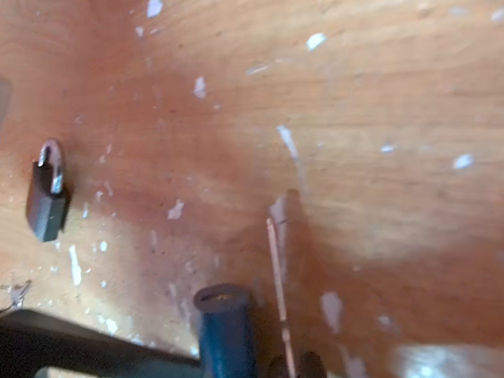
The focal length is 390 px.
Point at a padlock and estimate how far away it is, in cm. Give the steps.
Pixel: (49, 198)
Edges: (40, 240), (58, 143)
Size in pixels = sqrt((58 - 40)^2 + (240 - 143)^2) = 99 px
Real size: about 5.0 cm
Distance = focal length * real size / size in pixels = 390 * 5.0 / 99 = 19.7 cm
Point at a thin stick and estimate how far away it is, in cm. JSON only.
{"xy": [280, 280], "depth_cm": 11.4}
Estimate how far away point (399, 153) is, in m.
0.089
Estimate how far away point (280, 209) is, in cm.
11.3
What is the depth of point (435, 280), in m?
0.085
